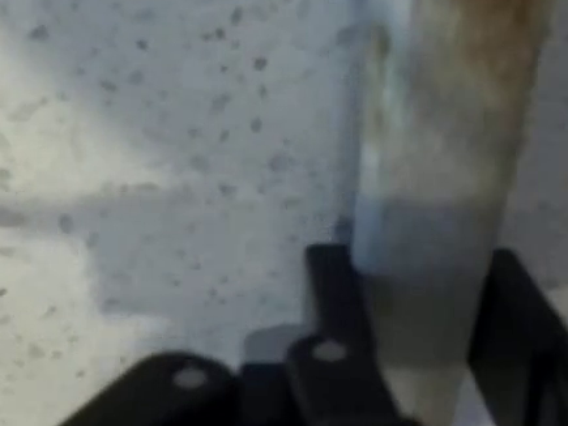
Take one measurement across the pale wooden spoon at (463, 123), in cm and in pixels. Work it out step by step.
Real span ≈ 2.4 cm
Opposite edges: (362, 104), (526, 135)
Span in pixels = sqrt((526 - 362)^2 + (135 - 104)^2) = 167 px
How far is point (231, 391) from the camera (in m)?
0.12
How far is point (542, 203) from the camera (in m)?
0.17
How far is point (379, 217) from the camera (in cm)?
14.8
